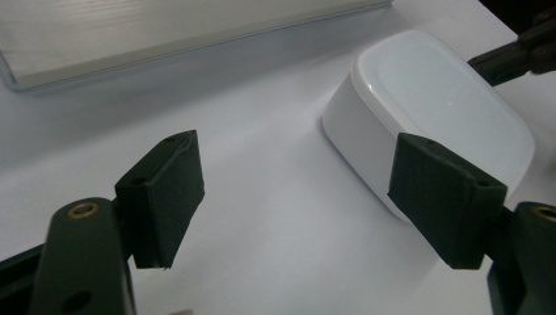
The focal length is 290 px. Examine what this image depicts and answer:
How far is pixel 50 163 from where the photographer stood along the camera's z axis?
150 millimetres

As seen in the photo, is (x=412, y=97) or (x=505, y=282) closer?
(x=505, y=282)

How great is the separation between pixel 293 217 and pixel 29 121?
160mm

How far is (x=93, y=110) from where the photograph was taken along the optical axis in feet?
0.562

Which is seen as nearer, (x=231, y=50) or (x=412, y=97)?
(x=412, y=97)

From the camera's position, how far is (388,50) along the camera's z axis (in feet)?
0.623

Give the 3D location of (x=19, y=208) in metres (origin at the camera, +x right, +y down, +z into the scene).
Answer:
(-0.125, 0.024, 0.136)

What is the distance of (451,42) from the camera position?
1.245 ft

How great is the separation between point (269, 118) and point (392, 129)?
0.089 meters

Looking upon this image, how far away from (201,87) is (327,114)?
94mm

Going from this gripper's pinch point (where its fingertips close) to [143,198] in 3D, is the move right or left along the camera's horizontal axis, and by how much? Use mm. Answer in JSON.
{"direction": "left", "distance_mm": 38}

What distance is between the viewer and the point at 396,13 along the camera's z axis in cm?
36.3

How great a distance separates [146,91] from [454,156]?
181 millimetres

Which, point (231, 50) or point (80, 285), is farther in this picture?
point (231, 50)

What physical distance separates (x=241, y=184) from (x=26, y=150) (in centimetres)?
11.6

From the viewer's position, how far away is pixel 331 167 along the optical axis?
0.212 metres

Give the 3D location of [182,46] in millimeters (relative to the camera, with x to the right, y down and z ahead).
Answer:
(-69, -81, 206)

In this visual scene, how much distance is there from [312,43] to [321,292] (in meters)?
0.218

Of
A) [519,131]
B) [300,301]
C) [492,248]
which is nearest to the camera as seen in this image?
[492,248]

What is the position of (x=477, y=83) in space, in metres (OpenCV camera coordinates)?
(0.148, -0.055, 0.209)

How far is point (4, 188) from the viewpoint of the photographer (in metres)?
0.138

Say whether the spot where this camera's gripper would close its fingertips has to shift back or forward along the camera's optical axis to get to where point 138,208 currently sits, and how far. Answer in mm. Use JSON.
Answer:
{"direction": "back", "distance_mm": 36}

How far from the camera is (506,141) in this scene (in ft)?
0.620

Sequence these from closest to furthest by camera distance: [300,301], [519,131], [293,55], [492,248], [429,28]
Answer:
[492,248] < [300,301] < [519,131] < [293,55] < [429,28]

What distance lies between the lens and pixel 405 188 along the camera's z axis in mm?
100

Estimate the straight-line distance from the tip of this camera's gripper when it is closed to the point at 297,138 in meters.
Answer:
0.107

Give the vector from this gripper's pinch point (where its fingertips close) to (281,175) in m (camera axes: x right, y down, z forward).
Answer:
(-0.003, 0.017, 0.087)
